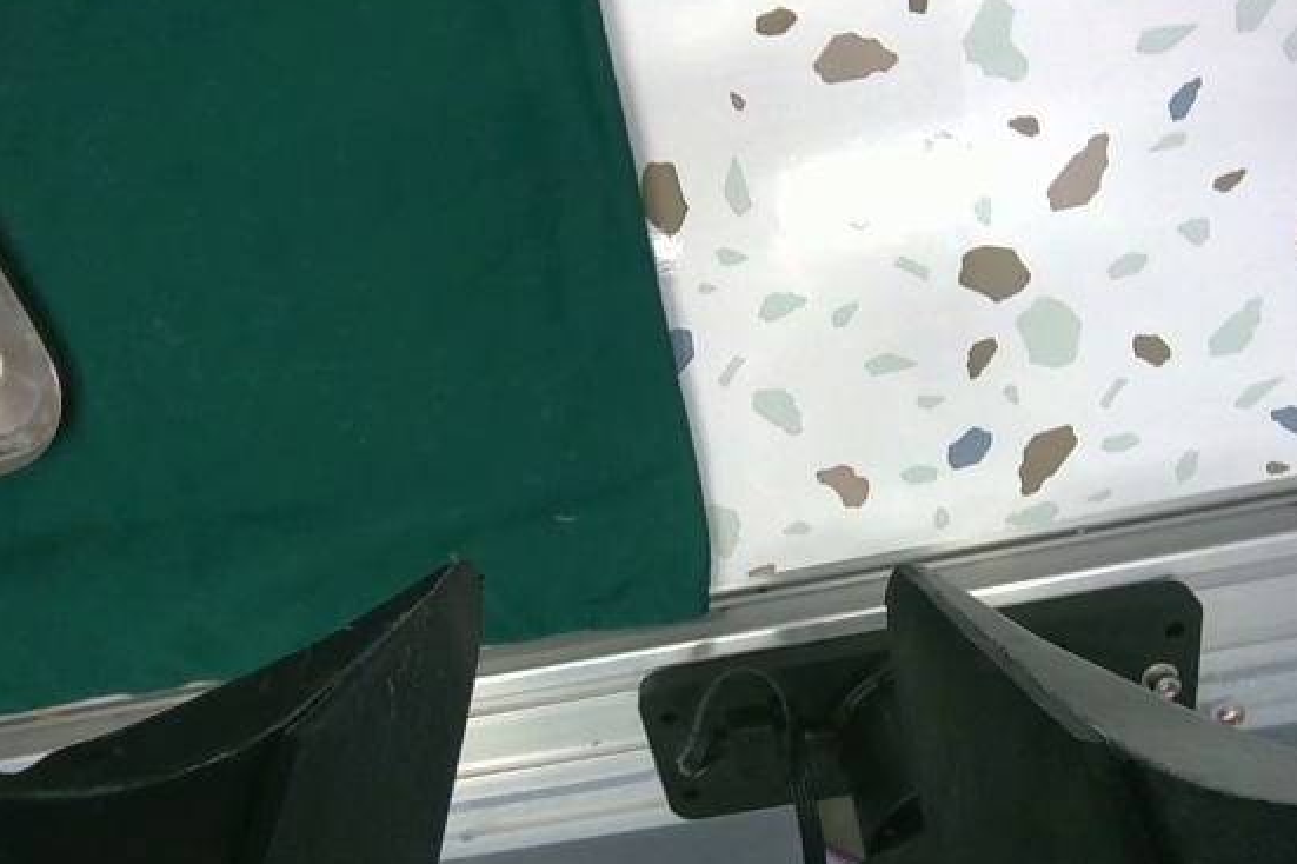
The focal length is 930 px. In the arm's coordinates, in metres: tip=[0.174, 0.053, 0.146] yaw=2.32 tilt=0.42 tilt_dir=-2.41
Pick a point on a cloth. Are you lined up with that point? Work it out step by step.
Cloth: at (288, 156)
Going straight down, the gripper lands at: (683, 329)
Error right in the image ≈ -0.106 m
Error up in the image ≈ 0.049 m
Image right, in the arm's axes = (cos(yaw), sin(yaw)) = (cos(2.32), sin(2.32)) = (-0.681, 0.732)
Image up, in the arm's axes = (-sin(yaw), cos(yaw)) = (-0.732, -0.681)
Move = error right × image right + error up × image up = -0.106 × (-0.681, 0.732) + 0.049 × (-0.732, -0.681) = (0.036, -0.111) m
Target = tip + move = (0.174, 0.053) + (0.036, -0.111) = (0.210, -0.058) m
Length of the move = √(0.036² + (-0.111)²) = 0.117 m
Lined up (within 0.02 m)? 0.117 ≥ 0.02, so no
